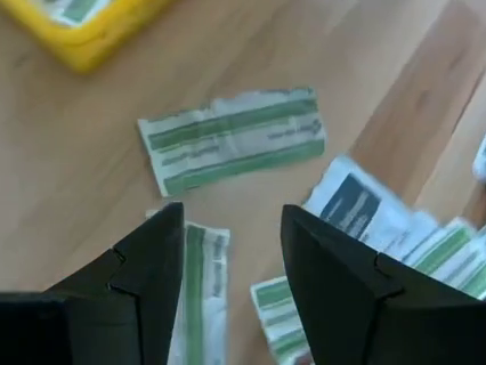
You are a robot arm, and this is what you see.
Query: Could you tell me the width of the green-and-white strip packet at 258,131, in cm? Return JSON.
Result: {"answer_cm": 3.3}
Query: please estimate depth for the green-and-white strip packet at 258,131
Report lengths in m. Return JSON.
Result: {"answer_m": 0.166}
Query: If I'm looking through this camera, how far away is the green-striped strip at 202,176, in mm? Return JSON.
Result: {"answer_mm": 157}
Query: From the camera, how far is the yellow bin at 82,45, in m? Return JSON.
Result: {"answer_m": 0.099}
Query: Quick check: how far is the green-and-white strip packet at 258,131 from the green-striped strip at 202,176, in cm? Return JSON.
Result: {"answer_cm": 3.3}
